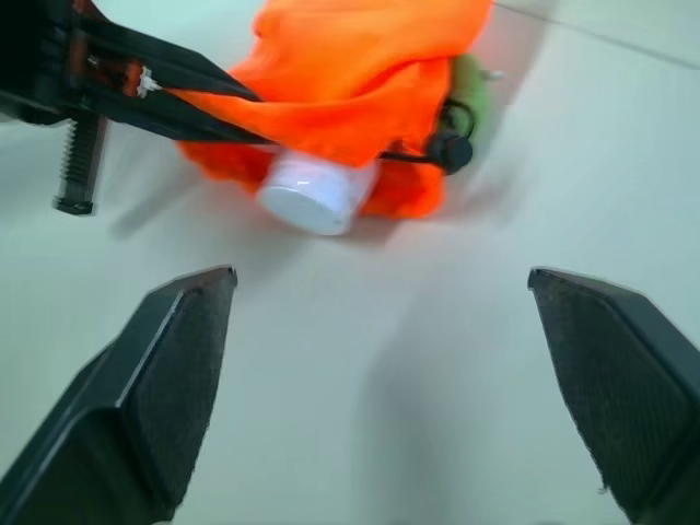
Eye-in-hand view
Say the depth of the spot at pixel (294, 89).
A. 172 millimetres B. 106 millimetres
A
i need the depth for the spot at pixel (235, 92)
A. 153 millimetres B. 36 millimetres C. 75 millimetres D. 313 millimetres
A
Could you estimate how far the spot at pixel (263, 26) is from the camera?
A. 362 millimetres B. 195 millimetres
B
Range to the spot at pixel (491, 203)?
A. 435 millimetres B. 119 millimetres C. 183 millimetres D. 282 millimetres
C
